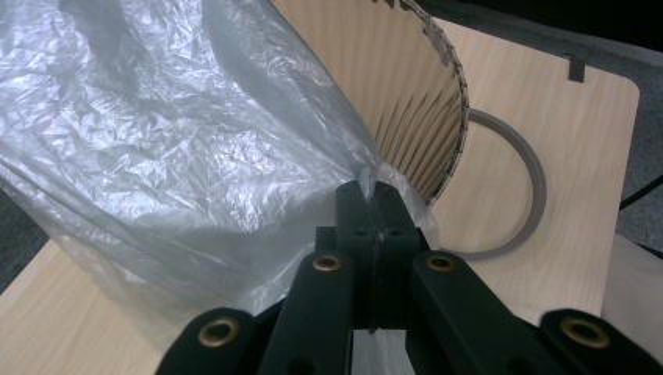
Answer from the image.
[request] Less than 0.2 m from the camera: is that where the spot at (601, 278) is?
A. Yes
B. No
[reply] B.
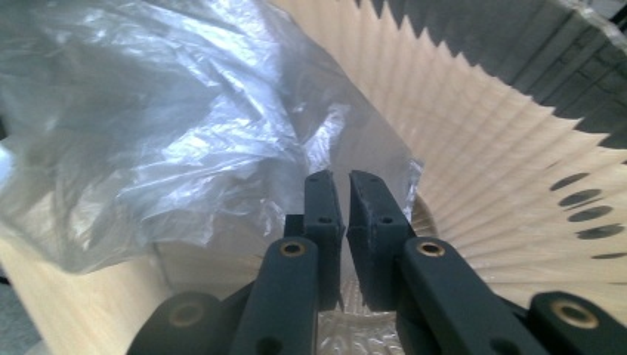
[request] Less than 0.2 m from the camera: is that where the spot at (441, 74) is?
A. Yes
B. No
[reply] B.
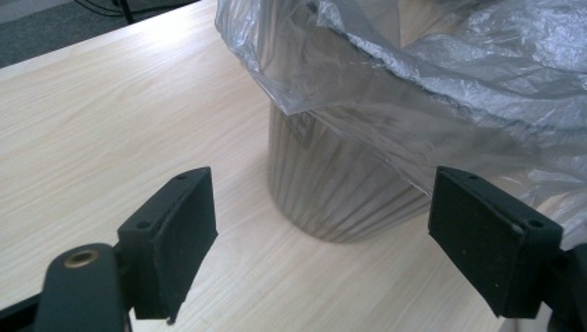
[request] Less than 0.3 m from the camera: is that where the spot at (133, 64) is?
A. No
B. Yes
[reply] A.
